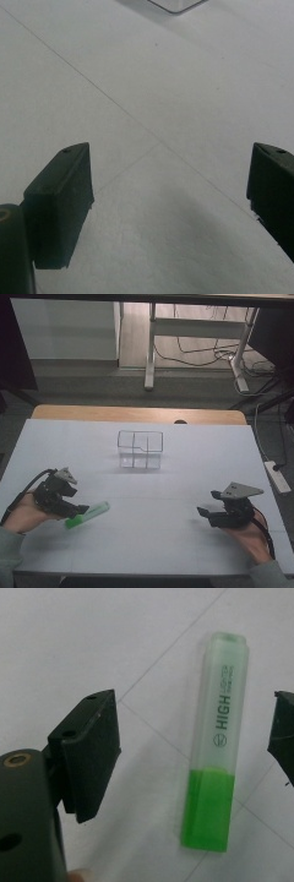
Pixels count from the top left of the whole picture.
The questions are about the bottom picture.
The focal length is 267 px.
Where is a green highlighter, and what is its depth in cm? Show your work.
Location: (218, 749)
Edges: (202, 849), (226, 633)
Apparent size = √((226 - 202)² + (849 - 633)²) = 217 px
Real size ≈ 12.0 cm
Depth = focal length · real size / apparent size = 267 · 12.0 / 217 = 14.8 cm
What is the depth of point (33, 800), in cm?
6.1
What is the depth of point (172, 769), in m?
0.152
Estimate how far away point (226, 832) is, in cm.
13.8
